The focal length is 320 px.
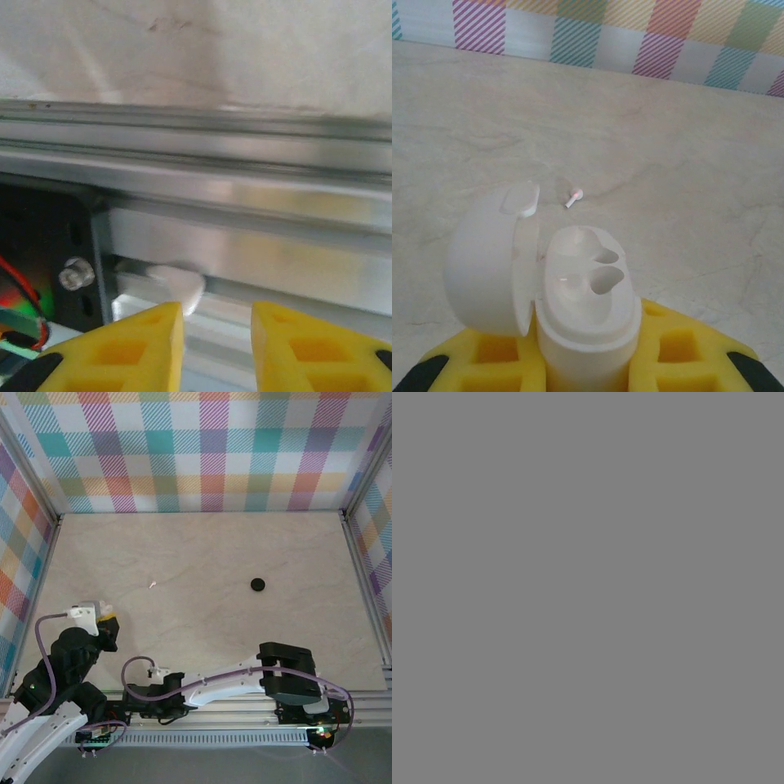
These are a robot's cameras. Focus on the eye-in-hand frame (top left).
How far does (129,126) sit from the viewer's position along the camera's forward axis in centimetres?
11.7

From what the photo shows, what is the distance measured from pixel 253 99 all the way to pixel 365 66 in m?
0.031

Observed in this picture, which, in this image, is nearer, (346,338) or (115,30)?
(346,338)

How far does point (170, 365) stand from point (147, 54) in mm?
91

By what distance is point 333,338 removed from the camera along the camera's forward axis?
0.222 feet

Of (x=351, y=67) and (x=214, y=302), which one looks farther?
(x=214, y=302)

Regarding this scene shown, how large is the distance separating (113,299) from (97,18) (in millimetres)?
110

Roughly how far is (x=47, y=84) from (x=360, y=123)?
111 millimetres

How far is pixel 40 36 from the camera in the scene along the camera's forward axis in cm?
11.9

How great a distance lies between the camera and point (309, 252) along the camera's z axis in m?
0.101

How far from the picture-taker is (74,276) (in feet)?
0.430

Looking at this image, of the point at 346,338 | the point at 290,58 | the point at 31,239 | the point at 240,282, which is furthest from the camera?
the point at 31,239

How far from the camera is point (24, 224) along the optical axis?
0.139 m

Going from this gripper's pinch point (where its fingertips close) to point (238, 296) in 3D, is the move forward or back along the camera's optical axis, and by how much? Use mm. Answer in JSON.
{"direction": "forward", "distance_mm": 27}

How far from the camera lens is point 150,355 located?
0.063m

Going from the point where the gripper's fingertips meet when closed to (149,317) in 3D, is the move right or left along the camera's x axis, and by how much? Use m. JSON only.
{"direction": "left", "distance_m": 0.018}

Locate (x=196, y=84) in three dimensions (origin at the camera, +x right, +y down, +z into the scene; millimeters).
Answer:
(0, -35, 101)

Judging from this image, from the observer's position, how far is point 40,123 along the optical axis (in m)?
0.133

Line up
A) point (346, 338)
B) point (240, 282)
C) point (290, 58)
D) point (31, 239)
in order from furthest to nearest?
point (31, 239)
point (240, 282)
point (290, 58)
point (346, 338)

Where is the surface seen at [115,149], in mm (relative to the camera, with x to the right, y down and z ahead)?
(-30, -17, 122)

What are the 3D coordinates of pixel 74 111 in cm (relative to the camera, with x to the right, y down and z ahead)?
(-4.7, -3.3, 12.6)

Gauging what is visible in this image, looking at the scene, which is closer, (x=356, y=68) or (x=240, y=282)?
(x=356, y=68)

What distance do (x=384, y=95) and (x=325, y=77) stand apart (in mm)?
16

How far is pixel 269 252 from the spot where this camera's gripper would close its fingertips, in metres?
0.029

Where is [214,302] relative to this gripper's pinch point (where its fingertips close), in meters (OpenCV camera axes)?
(0.001, 0.005, 0.030)

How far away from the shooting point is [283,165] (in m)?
0.098

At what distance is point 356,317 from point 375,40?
8.4 cm
